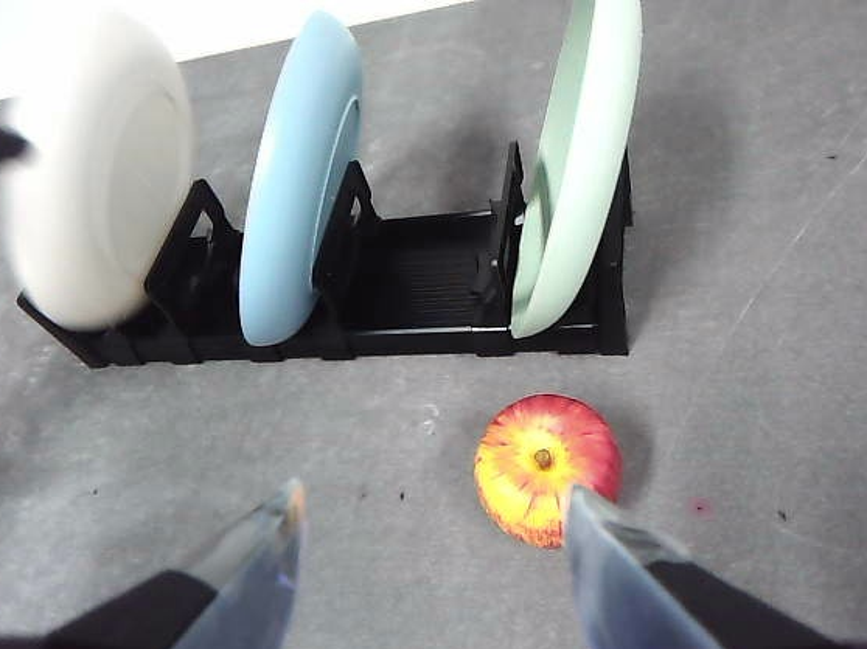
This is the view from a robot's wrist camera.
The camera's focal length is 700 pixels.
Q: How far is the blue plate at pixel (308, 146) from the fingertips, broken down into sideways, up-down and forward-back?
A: 6.2 centimetres to the left, 5.1 centimetres up, 24.2 centimetres forward
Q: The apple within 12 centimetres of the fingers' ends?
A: no
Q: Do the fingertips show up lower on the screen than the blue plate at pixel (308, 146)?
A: yes
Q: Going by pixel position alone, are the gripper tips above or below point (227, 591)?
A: above
